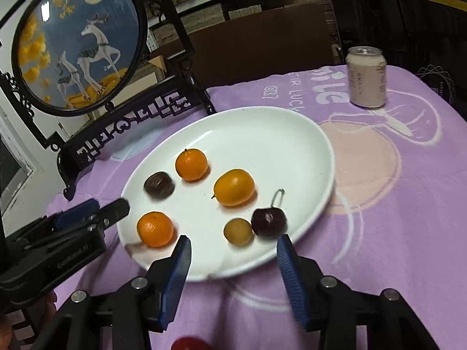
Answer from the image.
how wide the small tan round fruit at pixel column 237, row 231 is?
The small tan round fruit at pixel column 237, row 231 measures 2.6 cm across.
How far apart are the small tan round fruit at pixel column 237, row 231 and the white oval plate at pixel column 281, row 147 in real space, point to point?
A string stretched from the small tan round fruit at pixel column 237, row 231 to the white oval plate at pixel column 281, row 147 would measure 13.3 cm.
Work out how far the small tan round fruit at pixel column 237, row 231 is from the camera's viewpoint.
The small tan round fruit at pixel column 237, row 231 is at a depth of 18.1 cm.
